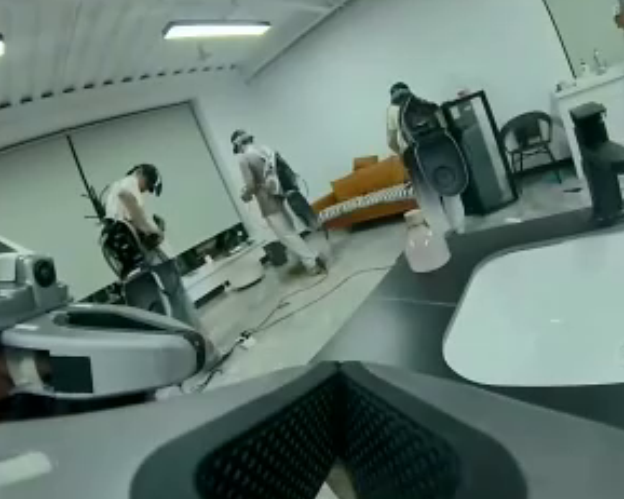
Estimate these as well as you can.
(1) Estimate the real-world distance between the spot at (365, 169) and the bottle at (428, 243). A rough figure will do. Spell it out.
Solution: Three hundred fifty-one centimetres.
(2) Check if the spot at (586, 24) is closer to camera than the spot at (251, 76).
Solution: Yes.
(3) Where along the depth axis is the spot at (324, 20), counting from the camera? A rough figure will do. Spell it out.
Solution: Three hundred forty-five centimetres.
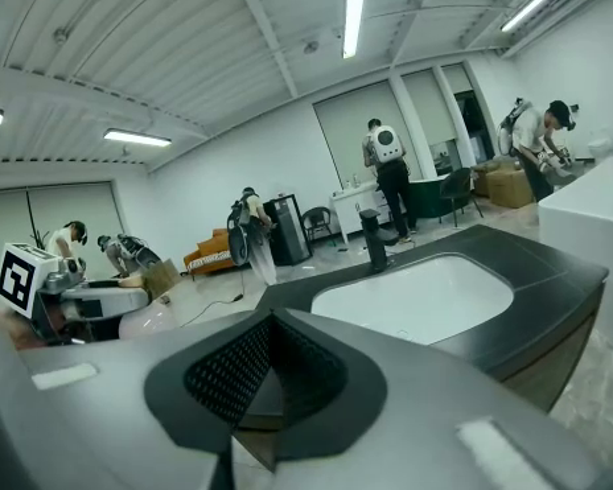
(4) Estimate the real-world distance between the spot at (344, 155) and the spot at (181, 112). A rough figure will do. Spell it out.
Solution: Two hundred eighty-six centimetres.
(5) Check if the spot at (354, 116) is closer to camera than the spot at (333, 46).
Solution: No.
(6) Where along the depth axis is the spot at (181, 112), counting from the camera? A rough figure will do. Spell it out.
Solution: Two hundred thirty centimetres.
